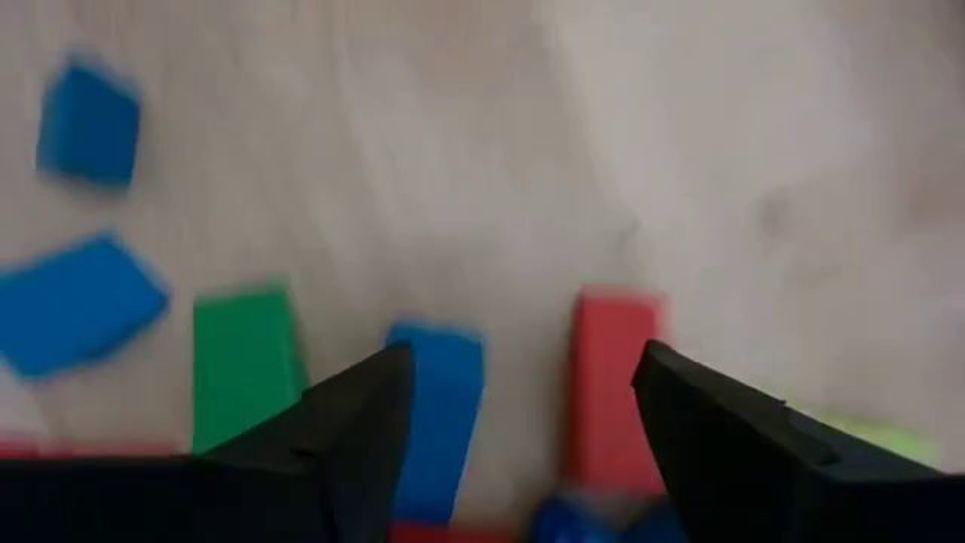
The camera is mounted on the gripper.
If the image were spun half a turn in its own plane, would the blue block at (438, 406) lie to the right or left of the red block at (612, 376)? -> right
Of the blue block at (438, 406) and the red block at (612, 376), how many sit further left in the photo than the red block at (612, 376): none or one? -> one
